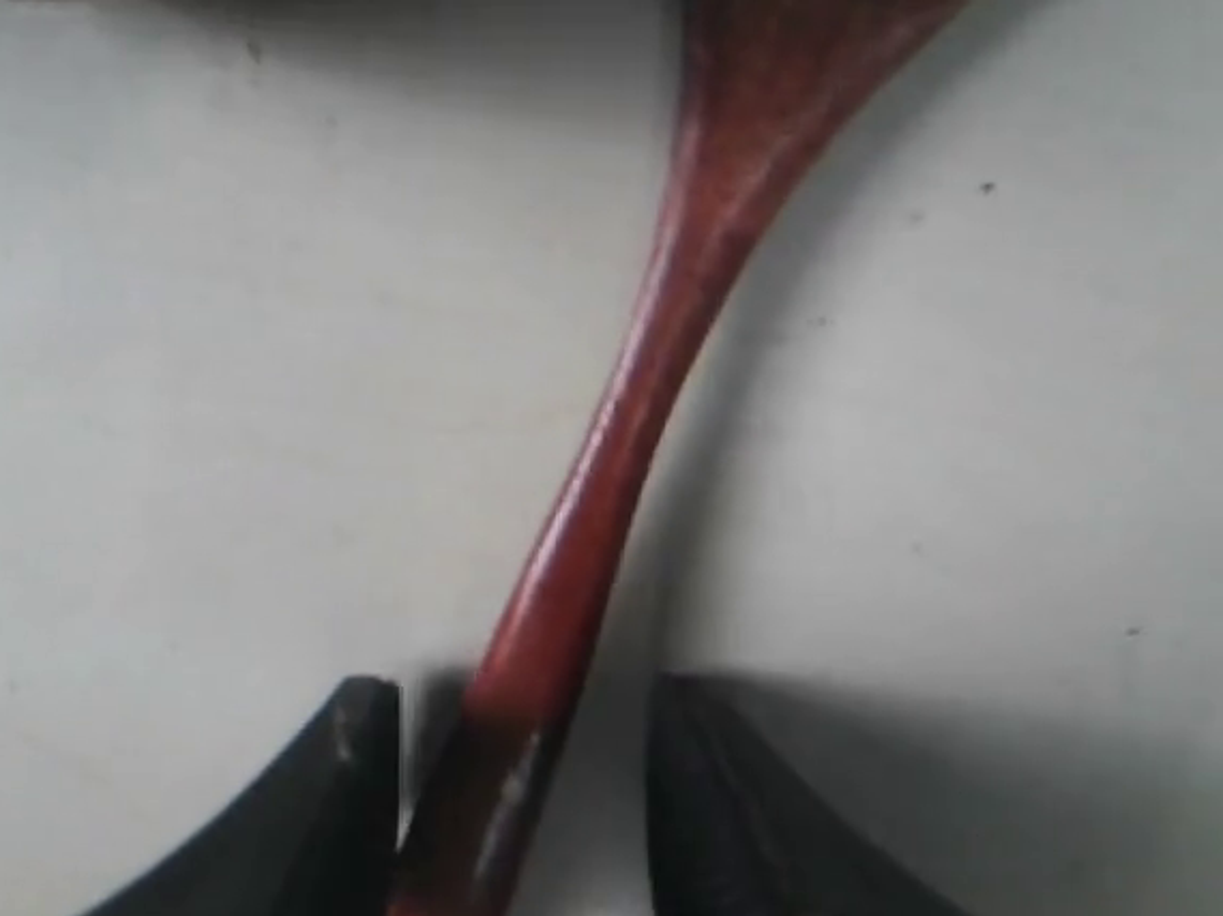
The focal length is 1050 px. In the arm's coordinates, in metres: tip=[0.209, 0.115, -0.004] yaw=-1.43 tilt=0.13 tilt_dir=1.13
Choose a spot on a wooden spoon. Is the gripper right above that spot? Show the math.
Wooden spoon: at (779, 69)
Going straight down, the gripper lands at: (530, 752)
Offset right in the image ≈ 0.021 m
Offset up in the image ≈ 0.073 m
Image right, in the arm's axes = (cos(yaw), sin(yaw)) = (cos(-1.43), sin(-1.43)) = (0.140, -0.990)
Image up, in the arm's axes = (-sin(yaw), cos(yaw)) = (0.990, 0.140)
Move = offset right · image right + offset up · image up = 0.021 · (0.140, -0.990) + 0.073 · (0.990, 0.140) = (0.075, -0.011) m
Target = tip + move = (0.209, 0.115) + (0.075, -0.011) = (0.284, 0.104) m
Length of the move = √(0.075² + (-0.011)²) = 0.076 m
Lined up (within 0.02 m)? 0.076 ≥ 0.02, so no
